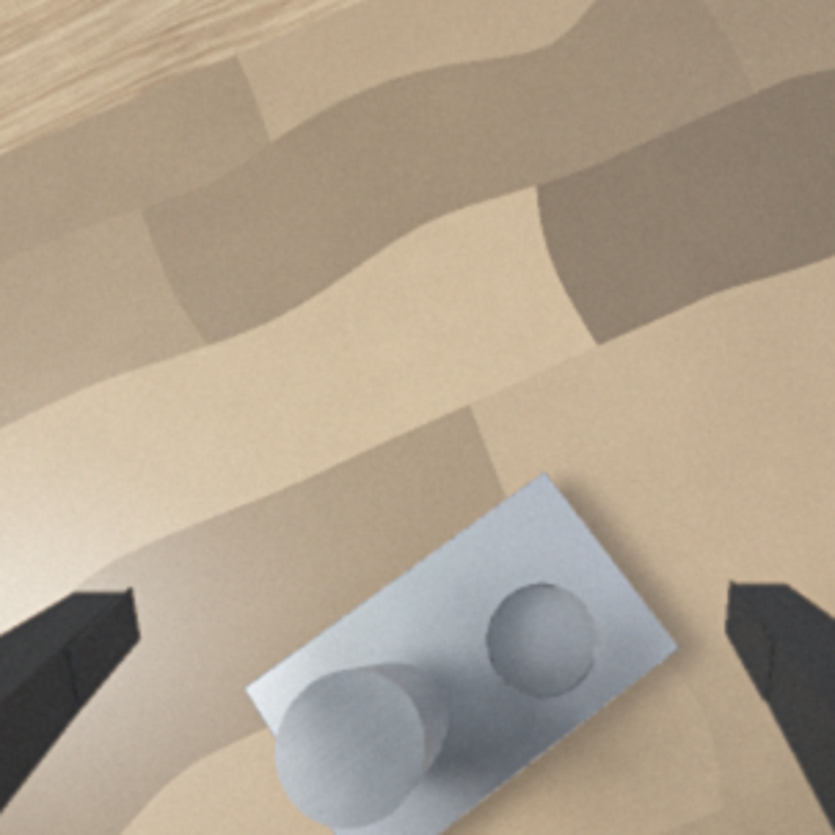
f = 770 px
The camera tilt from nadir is 18 degrees.
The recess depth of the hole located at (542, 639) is 10 millimetres.
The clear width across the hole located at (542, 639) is 26 millimetres.
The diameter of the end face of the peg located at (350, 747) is 26 millimetres.
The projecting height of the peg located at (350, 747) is 43 millimetres.
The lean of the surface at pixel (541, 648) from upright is 90 degrees.
